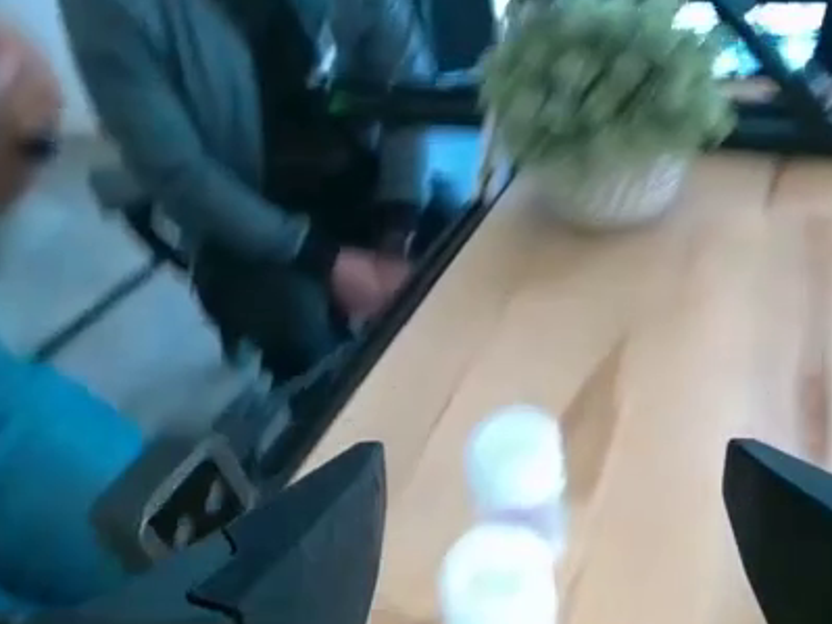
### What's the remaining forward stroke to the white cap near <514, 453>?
~10.9 centimetres.

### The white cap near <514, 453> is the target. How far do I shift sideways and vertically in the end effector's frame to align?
Left: 0.7 centimetres / down: 5.9 centimetres.

